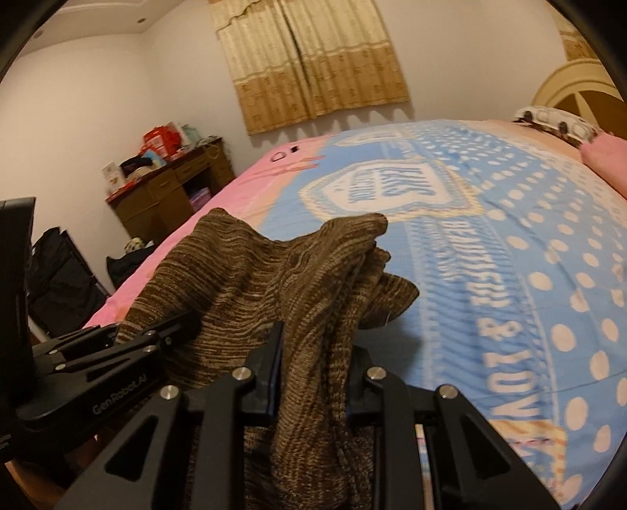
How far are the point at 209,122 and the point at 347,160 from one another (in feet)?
6.991

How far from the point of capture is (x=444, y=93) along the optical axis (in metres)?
1.401

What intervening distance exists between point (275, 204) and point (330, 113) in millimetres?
1825

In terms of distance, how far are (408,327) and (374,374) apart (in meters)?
0.133

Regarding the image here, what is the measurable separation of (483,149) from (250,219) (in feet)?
2.155

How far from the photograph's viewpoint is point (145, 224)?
1.531 meters

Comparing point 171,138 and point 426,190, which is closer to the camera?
point 426,190

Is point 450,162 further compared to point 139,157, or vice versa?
point 139,157

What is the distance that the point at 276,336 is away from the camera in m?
0.097

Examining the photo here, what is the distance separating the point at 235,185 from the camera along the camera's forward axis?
77.3 cm

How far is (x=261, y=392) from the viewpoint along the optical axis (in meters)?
0.070

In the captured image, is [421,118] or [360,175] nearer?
[360,175]

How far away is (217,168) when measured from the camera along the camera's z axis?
2.038 metres

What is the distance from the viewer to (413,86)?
1450 millimetres

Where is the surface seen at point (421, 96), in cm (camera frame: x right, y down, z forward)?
(99.5, -147.8, 149.4)

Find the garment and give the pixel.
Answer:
(255, 275)

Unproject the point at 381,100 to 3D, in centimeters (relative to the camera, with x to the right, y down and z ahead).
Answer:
(63.1, -140.7, 158.2)

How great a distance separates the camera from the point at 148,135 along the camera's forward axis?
5.371ft
